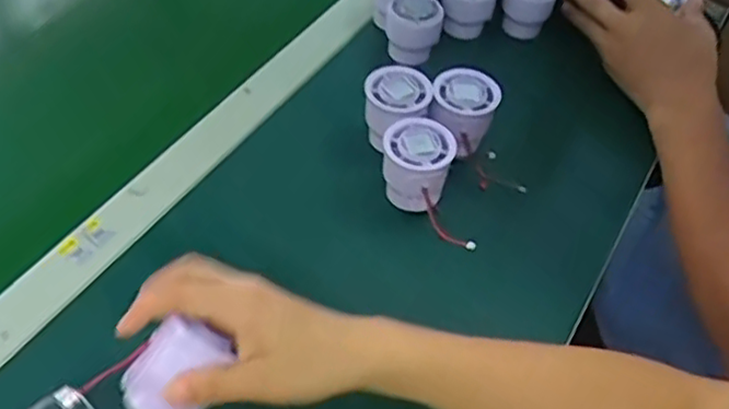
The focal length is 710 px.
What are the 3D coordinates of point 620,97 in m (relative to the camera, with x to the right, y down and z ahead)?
(0.236, -0.098, 0.658)

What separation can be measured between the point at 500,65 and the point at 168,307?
463 millimetres

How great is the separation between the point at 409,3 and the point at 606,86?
0.200 meters

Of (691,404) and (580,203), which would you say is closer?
(691,404)

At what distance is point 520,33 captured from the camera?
2.279 ft

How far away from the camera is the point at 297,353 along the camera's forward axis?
0.385 metres

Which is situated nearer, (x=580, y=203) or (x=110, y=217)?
(x=110, y=217)

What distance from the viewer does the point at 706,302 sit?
533mm

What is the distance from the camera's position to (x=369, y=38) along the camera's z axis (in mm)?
701

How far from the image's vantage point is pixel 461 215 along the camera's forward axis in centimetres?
58.1

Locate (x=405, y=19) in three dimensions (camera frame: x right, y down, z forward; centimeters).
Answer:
(3.7, -16.5, 63.7)

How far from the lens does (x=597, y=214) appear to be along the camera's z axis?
644 mm

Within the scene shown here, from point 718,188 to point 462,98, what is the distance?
20.0cm

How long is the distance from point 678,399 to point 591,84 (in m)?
0.365

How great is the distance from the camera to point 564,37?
699mm

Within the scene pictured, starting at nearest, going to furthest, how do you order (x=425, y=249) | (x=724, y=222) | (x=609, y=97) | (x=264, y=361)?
1. (x=264, y=361)
2. (x=724, y=222)
3. (x=425, y=249)
4. (x=609, y=97)

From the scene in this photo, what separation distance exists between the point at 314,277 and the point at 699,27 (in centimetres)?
39.5

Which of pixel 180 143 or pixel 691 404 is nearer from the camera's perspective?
pixel 691 404

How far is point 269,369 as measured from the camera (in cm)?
37.9

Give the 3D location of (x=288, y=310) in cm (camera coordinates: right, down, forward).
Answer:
(-4.1, 5.7, 38.8)

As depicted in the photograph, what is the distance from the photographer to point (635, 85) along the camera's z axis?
638 millimetres

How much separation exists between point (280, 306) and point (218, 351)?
4.0 centimetres

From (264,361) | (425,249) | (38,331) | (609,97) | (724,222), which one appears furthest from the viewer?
(609,97)
